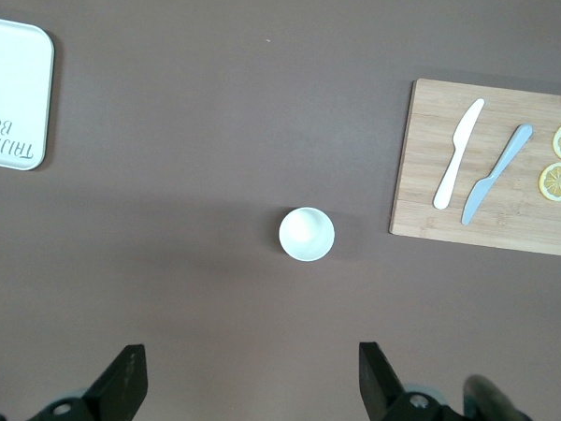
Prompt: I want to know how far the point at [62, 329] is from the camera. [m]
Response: 0.611 m

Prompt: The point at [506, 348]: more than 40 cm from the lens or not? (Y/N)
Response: Y

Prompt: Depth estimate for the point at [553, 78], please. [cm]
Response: 55.5 cm

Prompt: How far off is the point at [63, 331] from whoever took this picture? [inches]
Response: 24.1 in

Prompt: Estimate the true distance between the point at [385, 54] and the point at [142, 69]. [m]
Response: 0.375 m

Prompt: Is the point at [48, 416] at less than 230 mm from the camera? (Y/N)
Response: Y

